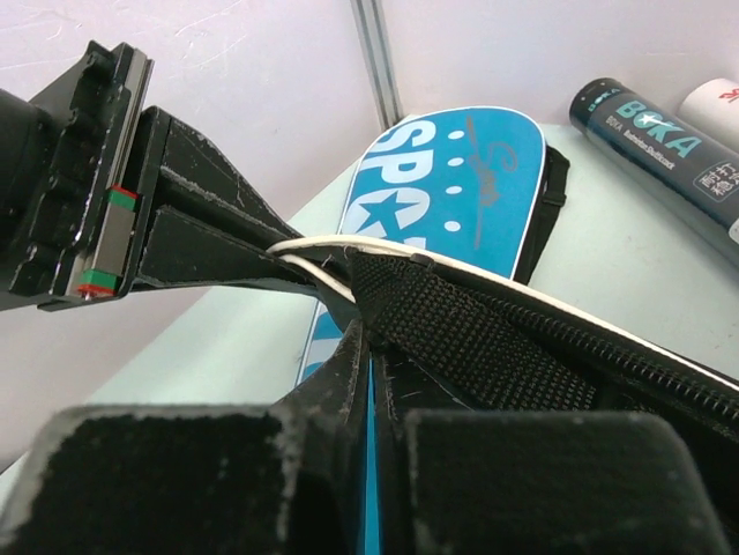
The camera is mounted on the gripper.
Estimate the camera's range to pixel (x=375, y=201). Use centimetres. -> 51.9
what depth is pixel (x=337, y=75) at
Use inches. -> 26.3
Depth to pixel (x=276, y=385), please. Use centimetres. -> 38.9
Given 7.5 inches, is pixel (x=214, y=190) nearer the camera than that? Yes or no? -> yes
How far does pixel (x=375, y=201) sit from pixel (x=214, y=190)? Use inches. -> 14.9
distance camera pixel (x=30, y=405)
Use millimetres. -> 455
